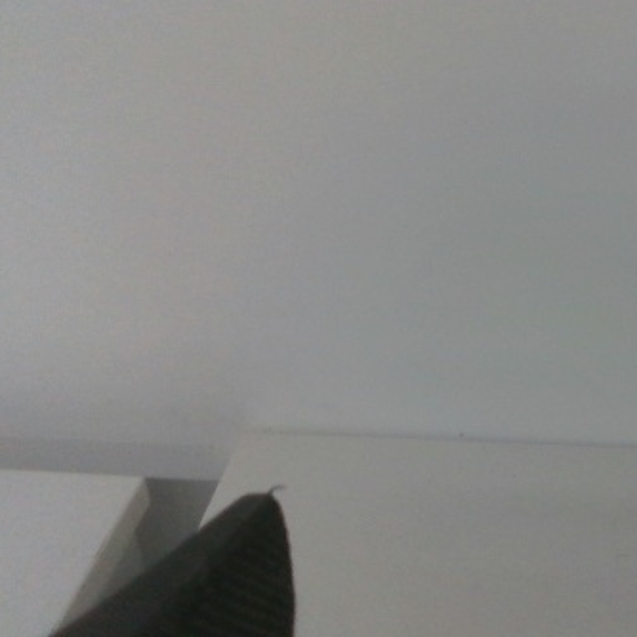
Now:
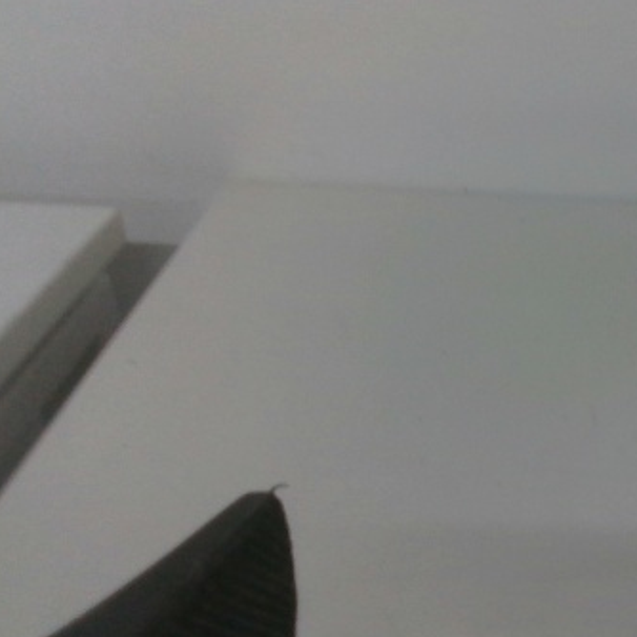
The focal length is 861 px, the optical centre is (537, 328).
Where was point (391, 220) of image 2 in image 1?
[395, 482]
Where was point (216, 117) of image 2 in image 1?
[237, 381]
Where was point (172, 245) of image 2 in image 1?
[194, 481]
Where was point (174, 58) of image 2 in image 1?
[200, 337]
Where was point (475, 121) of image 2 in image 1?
[471, 382]
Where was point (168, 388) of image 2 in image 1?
out of view
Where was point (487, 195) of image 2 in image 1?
[482, 446]
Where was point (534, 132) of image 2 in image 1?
[525, 390]
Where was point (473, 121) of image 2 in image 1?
[470, 382]
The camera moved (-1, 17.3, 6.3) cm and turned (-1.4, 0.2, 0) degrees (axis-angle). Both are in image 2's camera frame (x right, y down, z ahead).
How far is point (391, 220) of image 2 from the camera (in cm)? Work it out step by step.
Same point in image 1: (395, 482)
Lens distortion: small
With the camera's turn undone = (395, 482) rotated by (1.4, -0.2, 0) degrees = (392, 460)
Shift in y = 460 - 220 = 240 px
Pixels from centre = 460 - 328 = 132 px
Depth = (focal length × move down - pixels from centre × move ahead) / shift = (861 × 17.3 - 132 × 6.3) / 240 = (14895.3 - 831.6) / 240 = 14063.7 / 240 = 58.6 cm
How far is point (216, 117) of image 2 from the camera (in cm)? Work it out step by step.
Same point in image 1: (237, 381)
Lens distortion: small
With the camera's turn undone = (237, 381) rotated by (1.4, -0.2, 0) degrees = (234, 360)
Shift in y = 360 - 117 = 243 px
Pixels from centre = 360 - 328 = 32 px
Depth = (focal length × move down - pixels from centre × move ahead) / shift = (861 × 17.3 - 32 × 6.3) / 243 = (14895.3 - 201.6) / 243 = 14693.7 / 243 = 60.5 cm
